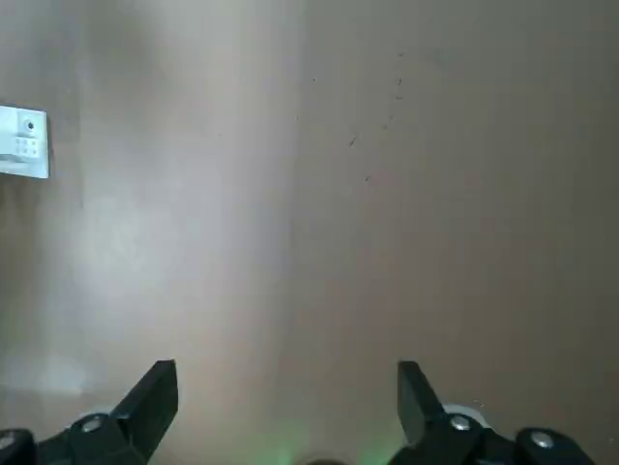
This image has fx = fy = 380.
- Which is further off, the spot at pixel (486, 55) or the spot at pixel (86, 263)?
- the spot at pixel (86, 263)
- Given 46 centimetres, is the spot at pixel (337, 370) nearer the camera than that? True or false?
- false
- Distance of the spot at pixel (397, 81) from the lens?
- 51.7 centimetres
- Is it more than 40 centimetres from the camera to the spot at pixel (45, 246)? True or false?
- true
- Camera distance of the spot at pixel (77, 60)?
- 53.4 centimetres
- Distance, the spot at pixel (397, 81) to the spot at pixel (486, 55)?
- 12.4 centimetres
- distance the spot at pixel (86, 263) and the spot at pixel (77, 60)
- 30.6 centimetres
